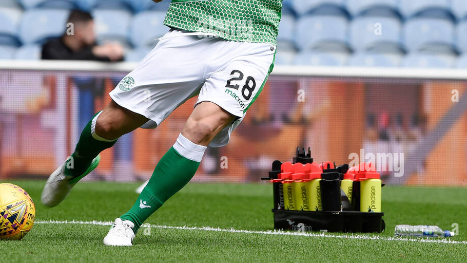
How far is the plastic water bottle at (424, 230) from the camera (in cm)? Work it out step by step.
Opposite edges: (394, 231), (454, 232)
Real size: about 35.9 cm
Apparent size = sqrt((454 - 394)^2 + (232 - 231)^2) = 60 px
Focal length: about 980 px
Distance = focal length * real size / apparent size = 980 * 35.9 / 60 = 586.4 cm
